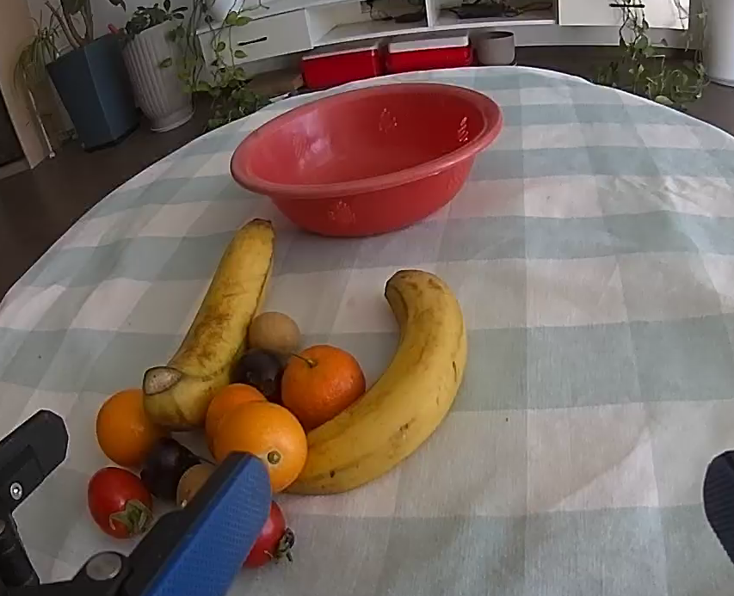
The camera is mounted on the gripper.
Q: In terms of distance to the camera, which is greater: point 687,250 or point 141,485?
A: point 687,250
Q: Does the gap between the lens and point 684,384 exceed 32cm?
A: No.
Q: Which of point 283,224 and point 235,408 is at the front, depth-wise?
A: point 235,408
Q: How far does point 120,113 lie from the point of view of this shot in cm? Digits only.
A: 235.4
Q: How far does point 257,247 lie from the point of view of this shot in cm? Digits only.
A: 31.6
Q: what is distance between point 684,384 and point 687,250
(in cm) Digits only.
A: 10.7
